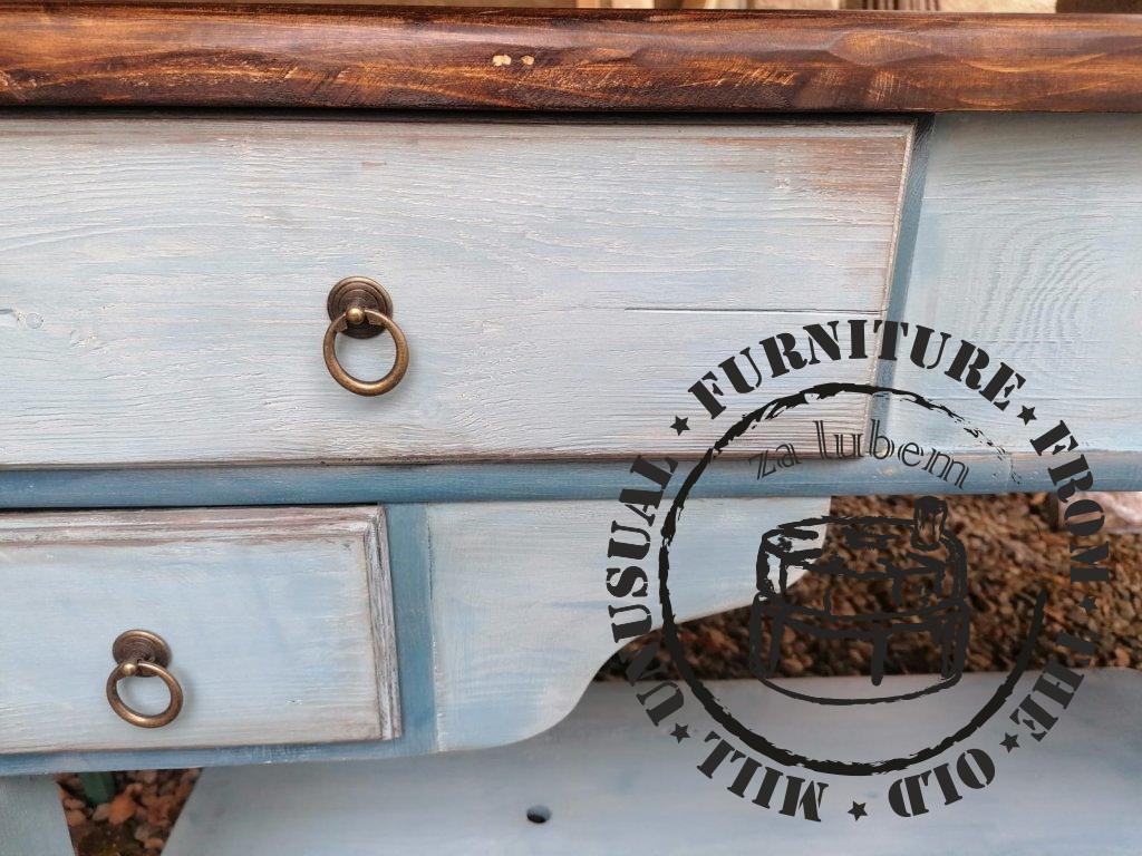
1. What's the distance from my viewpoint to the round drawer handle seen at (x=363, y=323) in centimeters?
47.3 cm
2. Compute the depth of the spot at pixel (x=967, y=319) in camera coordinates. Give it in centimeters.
50.9 cm
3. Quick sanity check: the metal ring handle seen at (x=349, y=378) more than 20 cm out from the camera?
Yes
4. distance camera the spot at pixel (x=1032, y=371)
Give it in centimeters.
52.4 cm
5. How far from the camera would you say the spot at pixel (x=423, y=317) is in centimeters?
48.6 cm
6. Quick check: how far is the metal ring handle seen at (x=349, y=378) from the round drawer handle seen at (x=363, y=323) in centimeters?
2.7 cm
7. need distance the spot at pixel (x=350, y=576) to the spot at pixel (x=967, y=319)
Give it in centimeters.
34.8 cm
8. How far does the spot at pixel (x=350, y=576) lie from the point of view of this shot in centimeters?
52.2 cm
